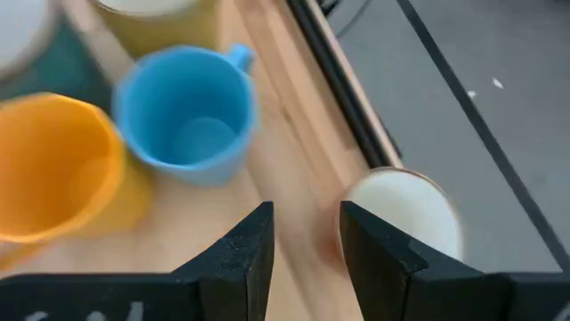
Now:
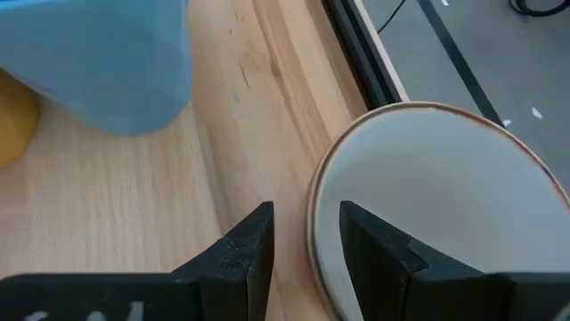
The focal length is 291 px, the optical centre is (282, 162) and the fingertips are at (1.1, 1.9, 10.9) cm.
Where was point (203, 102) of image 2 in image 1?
[250, 159]
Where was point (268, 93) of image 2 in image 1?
[286, 138]
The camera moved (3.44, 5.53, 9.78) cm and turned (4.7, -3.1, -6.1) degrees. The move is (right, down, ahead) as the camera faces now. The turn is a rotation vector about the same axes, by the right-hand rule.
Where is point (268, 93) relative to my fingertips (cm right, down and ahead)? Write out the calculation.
In image 1: (286, 138)
Lens distortion: small
Corrected for the turn = (286, 138) rotated by (-4.7, 3.1, 6.1) degrees = (303, 163)
Disparity in y = 163 - 93 = 70 px
Pixels from centre = 163 - 162 = 1 px
Depth = (focal length × move down - pixels from centre × move ahead) / disparity = (291 × 5.53 - 1 × 9.78) / 70 = (1609.23 - 9.78) / 70 = 1599.45 / 70 = 22.8 cm
Right of the camera = (x - centre x) × depth / focal length = (268 - 282) × 22.8 / 291 = -1.1 cm
Down from the camera = (y - centre y) × depth / focal length = (93 - 162) × 22.8 / 291 = -5.4 cm
Offset = (right, down, depth) - fingertips = (-1.1, -5.4, 22.8) - (1.1, 1.9, 10.9) = (-2.2, -7.3, 11.9) cm
Would the fingertips close on that exact spot? no
